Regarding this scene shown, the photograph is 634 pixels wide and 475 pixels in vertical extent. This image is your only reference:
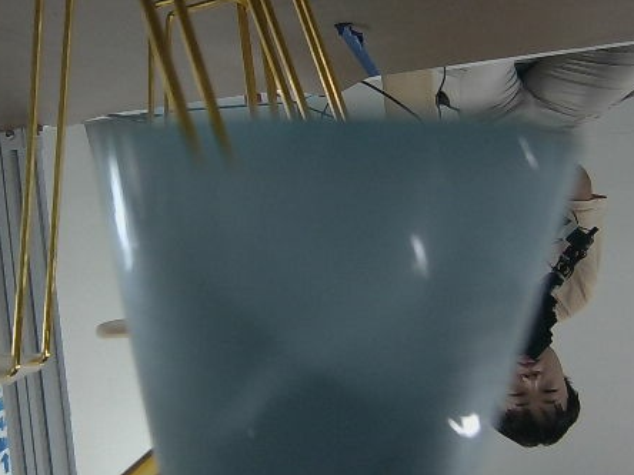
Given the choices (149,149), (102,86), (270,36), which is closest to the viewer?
(149,149)

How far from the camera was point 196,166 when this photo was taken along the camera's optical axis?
143mm

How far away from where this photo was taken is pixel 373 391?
6.33 inches

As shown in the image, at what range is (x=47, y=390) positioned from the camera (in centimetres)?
73.1

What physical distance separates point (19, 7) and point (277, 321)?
26.4 centimetres

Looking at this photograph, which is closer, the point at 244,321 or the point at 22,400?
the point at 244,321

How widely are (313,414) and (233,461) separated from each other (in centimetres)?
2.1

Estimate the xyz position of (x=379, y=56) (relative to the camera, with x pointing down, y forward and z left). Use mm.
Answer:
(-150, 544, -51)

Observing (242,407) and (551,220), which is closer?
(242,407)

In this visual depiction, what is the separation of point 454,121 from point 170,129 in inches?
2.73

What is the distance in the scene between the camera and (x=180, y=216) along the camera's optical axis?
144mm

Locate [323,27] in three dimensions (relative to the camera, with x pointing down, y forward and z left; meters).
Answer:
(-0.137, 0.427, -0.004)

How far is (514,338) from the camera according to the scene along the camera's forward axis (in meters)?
0.212

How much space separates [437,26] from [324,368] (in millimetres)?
362

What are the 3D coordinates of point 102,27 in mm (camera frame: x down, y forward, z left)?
(-121, 375, 124)

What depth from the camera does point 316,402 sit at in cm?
15.4

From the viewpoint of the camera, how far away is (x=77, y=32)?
1.244 ft

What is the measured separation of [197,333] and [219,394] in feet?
0.048

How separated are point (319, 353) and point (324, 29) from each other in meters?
0.323

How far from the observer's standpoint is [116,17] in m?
0.359

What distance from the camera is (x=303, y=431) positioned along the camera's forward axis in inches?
6.05

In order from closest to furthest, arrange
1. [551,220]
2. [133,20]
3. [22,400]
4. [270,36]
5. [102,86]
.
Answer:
1. [270,36]
2. [551,220]
3. [133,20]
4. [102,86]
5. [22,400]
